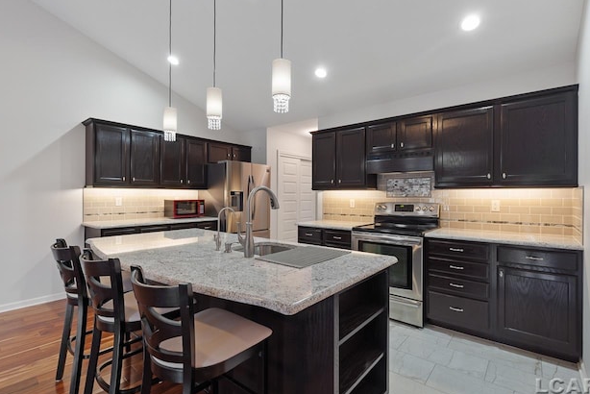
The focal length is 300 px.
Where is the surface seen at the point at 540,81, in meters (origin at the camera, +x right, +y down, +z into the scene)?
(2.49, -1.17, 2.98)

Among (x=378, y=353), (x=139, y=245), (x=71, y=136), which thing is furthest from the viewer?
(x=71, y=136)

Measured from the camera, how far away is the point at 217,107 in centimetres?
237

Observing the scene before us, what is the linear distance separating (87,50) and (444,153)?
4.77m

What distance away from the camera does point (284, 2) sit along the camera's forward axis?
284 centimetres

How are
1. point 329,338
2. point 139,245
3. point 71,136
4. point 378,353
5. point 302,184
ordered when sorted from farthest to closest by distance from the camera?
point 302,184 → point 71,136 → point 139,245 → point 378,353 → point 329,338

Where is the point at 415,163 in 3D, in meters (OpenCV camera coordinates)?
(1.36, -0.37, 3.34)

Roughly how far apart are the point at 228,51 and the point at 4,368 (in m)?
3.74

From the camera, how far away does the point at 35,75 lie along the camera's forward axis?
11.9 feet

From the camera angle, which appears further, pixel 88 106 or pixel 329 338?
pixel 88 106

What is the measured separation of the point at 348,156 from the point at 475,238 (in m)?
1.83

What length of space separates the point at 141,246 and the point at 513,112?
345 centimetres

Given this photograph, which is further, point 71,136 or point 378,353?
point 71,136

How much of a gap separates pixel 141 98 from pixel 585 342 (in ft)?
18.6

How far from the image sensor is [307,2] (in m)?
2.76

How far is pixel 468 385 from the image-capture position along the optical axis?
2055mm

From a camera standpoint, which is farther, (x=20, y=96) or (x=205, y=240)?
(x=20, y=96)

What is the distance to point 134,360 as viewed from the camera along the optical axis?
2.34 meters

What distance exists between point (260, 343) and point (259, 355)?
0.24 feet

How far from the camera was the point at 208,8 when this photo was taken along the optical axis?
3.17m

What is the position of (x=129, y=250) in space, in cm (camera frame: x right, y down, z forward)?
(-116, 37, 207)

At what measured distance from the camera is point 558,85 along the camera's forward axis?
2.89m

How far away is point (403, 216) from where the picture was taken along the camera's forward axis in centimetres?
369
